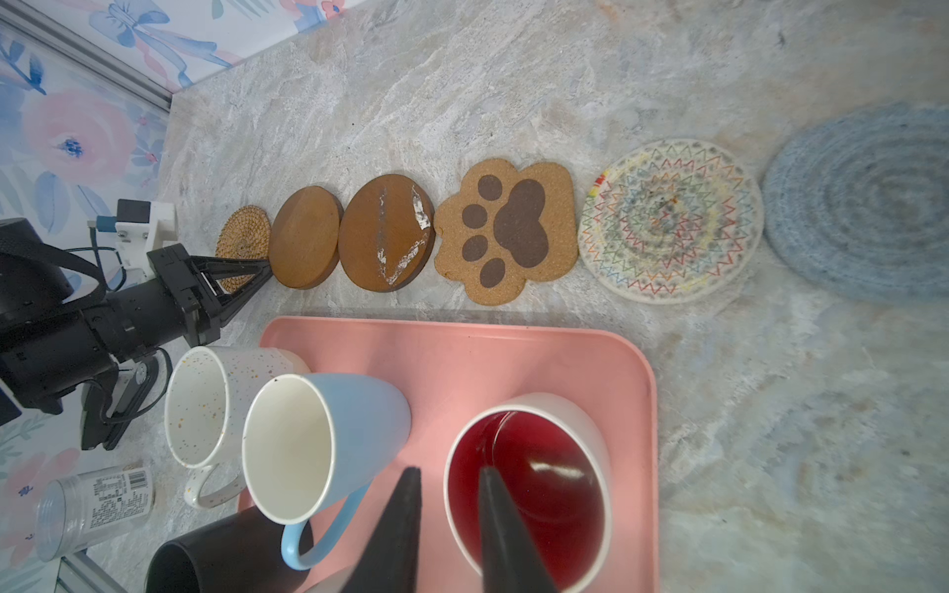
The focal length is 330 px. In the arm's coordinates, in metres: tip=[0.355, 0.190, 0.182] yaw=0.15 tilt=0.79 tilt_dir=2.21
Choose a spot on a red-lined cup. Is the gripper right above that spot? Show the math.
Red-lined cup: pixel (544, 462)
Where the gripper would land: (553, 418)
Offset right in the image: about -0.006 m
Offset up in the image: about -0.027 m
Image right, in the arm's axes = (cos(yaw), sin(yaw)) = (cos(0.15), sin(0.15)) = (0.989, 0.149)
Image up, in the arm's axes = (-sin(yaw), cos(yaw)) = (-0.149, 0.989)
Move = offset right * image right + offset up * image up = -0.006 * (0.989, 0.149) + (-0.027) * (-0.149, 0.989) = (-0.002, -0.028) m
New position = tip + move = (0.355, 0.190) + (-0.002, -0.028) = (0.353, 0.162) m
Distance to move = sqrt((-0.002)^2 + (-0.028)^2) = 0.028 m
Lined up (within 0.02 m)? 0.028 >= 0.02, so no
